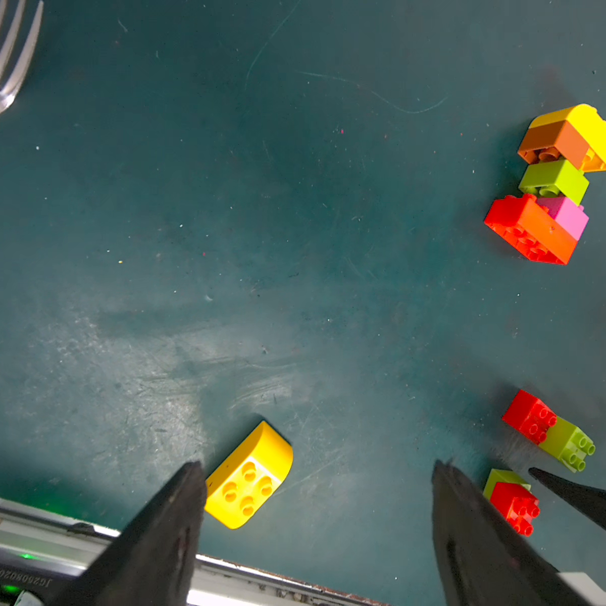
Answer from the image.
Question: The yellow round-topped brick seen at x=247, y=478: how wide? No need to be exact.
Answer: Probably around 4 cm.

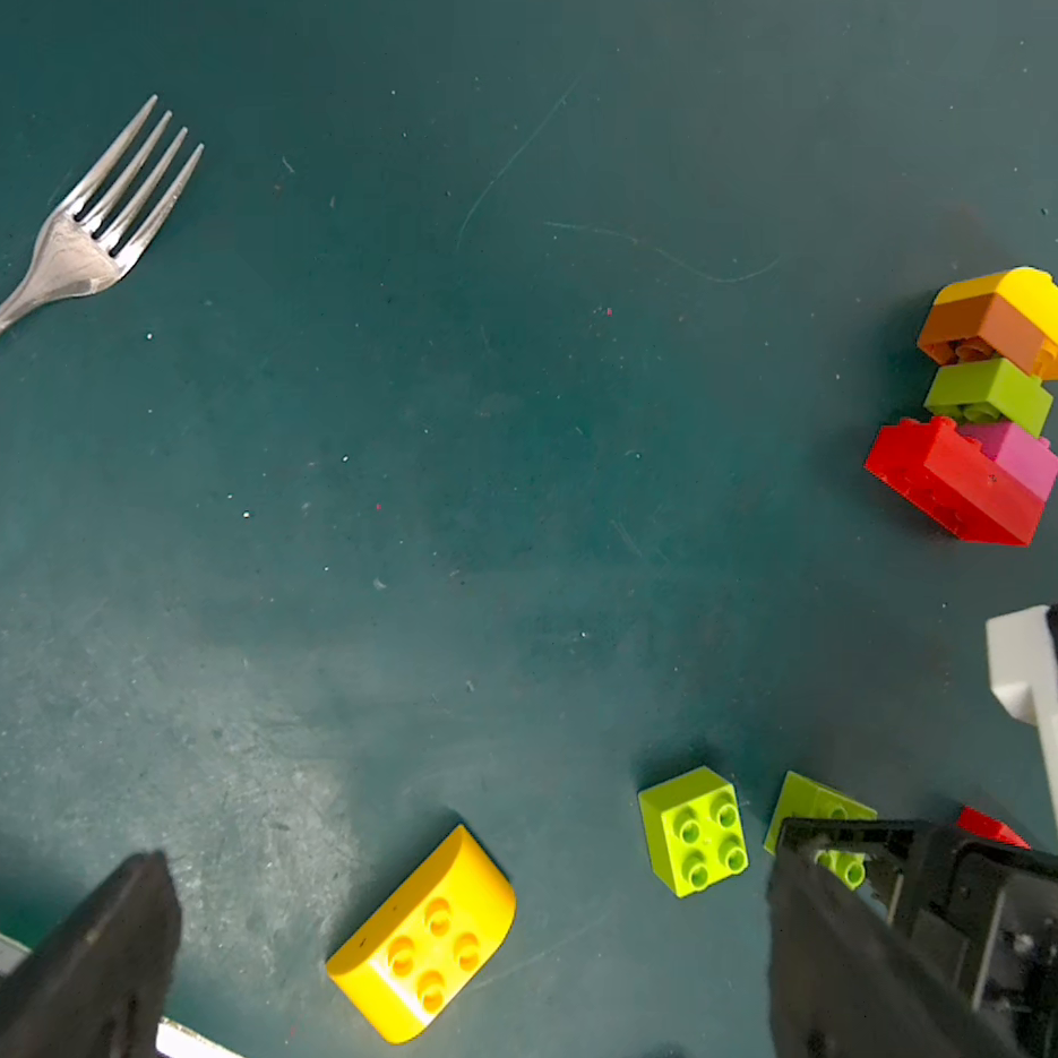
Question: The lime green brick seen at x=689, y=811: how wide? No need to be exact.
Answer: Probably around 4 cm.

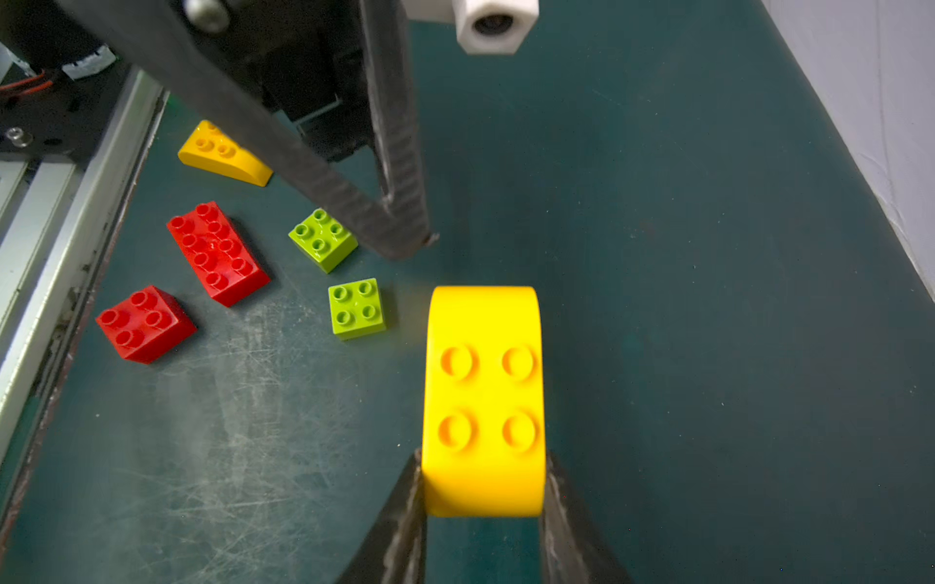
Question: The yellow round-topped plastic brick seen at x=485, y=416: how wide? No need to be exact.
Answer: Probably around 3 cm.

